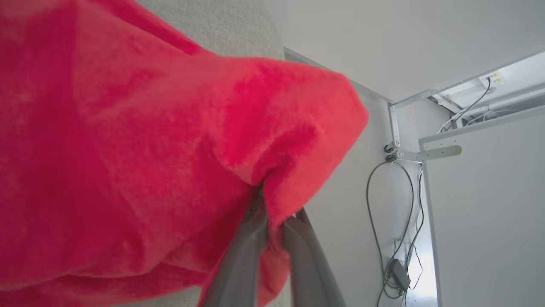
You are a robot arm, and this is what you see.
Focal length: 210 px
Question: 10 in: is pixel (185, 15) farther than that from the camera? Format: JSON
Answer: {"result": false}

Question: Find out if pixel (192, 11) is farther than 4.3 in from the camera
Format: JSON
Answer: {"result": true}

Question: Roughly how far is pixel (185, 15) from pixel (192, 11) in the actual scene? (in inches) Format: JSON
Answer: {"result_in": 0.5}

